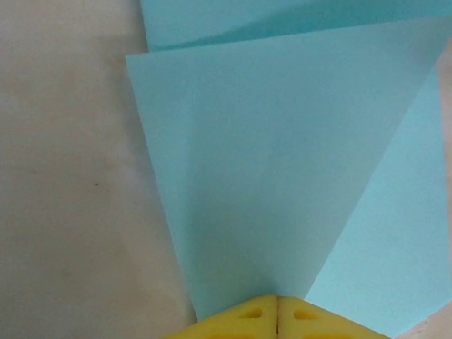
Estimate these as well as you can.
finger alignment to the paper located at (269,124): left by 0 cm, up by 5 cm
the paper located at (269,124) distance along gripper axis: 2 cm
